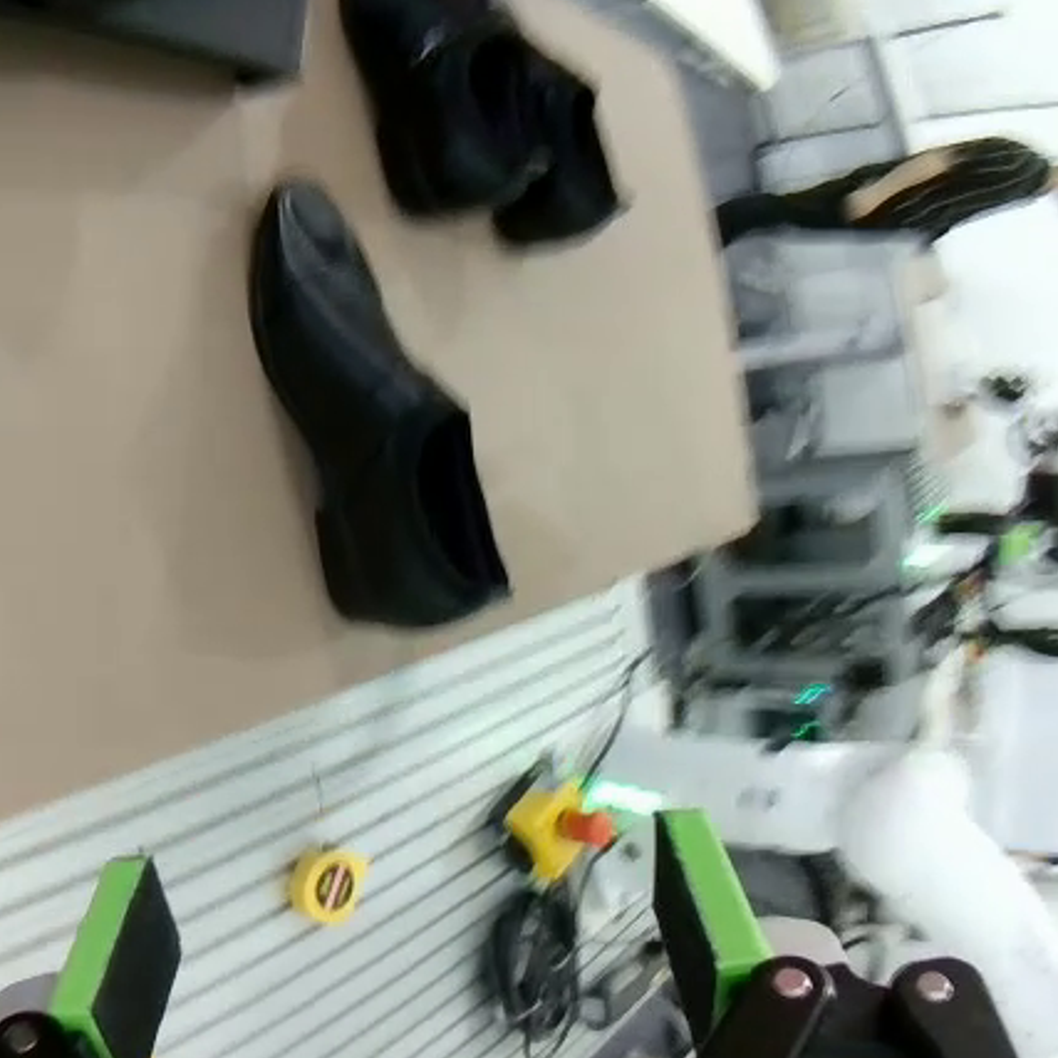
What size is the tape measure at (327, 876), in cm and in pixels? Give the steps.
True span ≈ 6.0 cm
Opposite edges: (313, 921), (337, 848)
Apparent span = √((337 − 313)² + (921 − 848)²) = 77 px
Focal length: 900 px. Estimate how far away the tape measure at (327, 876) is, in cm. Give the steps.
Depth = focal length × true span / apparent span = 900 × 6.0 / 77 = 70.1 cm
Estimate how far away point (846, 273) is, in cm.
349.1
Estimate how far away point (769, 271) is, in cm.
375.9
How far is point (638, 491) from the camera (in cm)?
79.3
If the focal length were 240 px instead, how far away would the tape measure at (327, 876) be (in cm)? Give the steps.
Depth = focal length × true span / apparent span = 240 × 6.0 / 77 = 18.7 cm
